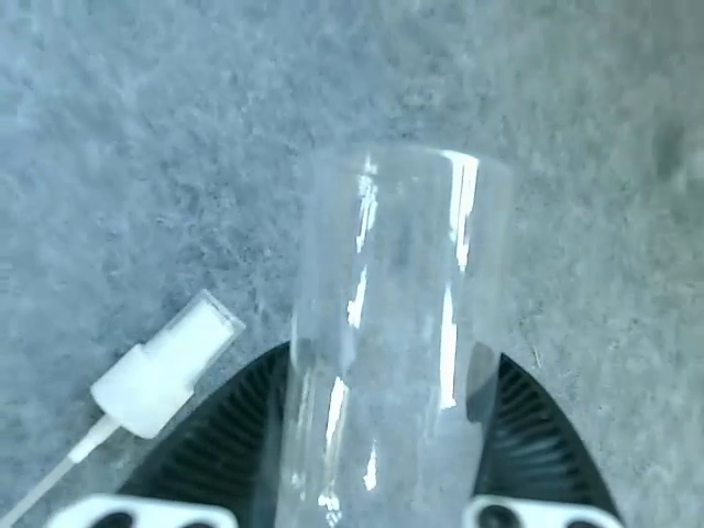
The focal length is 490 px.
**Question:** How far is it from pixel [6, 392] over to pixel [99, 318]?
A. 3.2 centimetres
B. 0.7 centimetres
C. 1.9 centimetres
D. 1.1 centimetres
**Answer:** A. 3.2 centimetres

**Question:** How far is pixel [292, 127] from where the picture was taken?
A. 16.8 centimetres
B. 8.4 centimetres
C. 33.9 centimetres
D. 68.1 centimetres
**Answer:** A. 16.8 centimetres

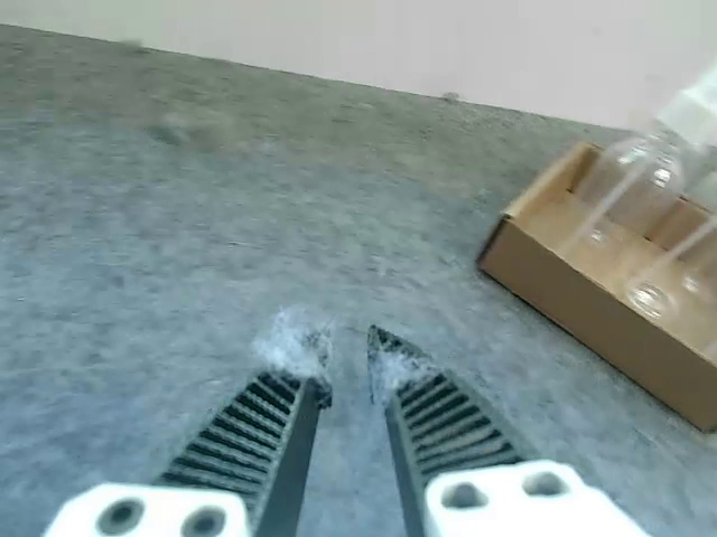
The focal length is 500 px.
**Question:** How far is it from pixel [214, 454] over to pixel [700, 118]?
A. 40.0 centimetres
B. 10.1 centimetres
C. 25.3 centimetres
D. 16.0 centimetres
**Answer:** C. 25.3 centimetres

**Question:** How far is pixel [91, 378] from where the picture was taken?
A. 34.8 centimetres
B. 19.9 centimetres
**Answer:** B. 19.9 centimetres

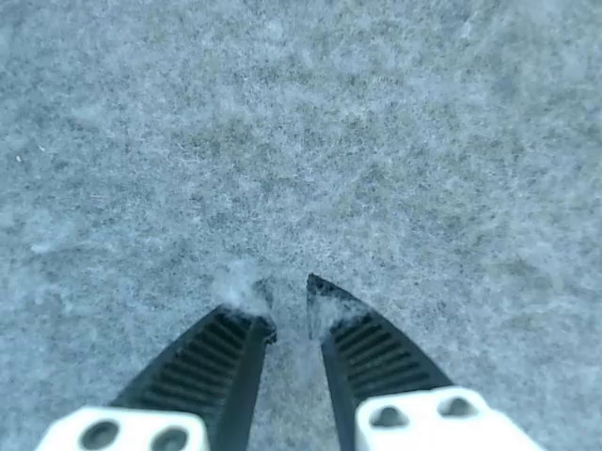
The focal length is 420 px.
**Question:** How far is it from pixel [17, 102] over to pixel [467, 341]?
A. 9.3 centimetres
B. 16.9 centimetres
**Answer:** B. 16.9 centimetres

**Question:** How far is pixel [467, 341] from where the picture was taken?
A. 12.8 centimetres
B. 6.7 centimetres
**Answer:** A. 12.8 centimetres

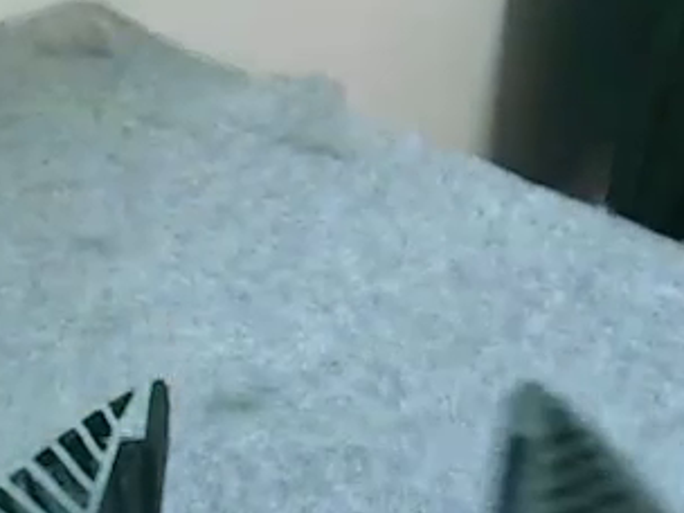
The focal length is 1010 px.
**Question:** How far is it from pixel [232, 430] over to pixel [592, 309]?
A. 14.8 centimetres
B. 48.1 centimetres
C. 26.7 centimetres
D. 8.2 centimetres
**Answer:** A. 14.8 centimetres

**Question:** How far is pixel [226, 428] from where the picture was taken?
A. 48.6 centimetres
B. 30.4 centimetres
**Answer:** B. 30.4 centimetres

